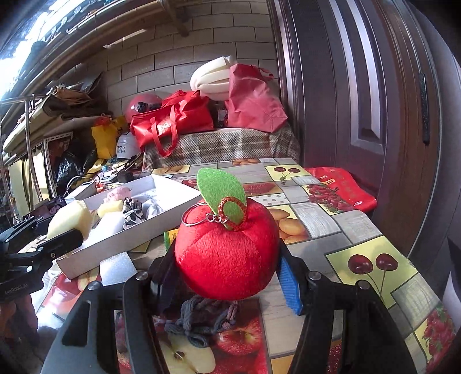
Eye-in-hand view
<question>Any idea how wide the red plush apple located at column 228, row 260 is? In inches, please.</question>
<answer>2.3 inches</answer>
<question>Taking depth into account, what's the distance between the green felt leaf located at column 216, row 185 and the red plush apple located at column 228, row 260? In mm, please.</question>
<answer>42 millimeters</answer>
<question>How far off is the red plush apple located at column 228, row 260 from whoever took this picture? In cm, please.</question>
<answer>8.2 centimeters</answer>
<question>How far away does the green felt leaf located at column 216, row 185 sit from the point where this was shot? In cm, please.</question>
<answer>10.1 centimeters</answer>
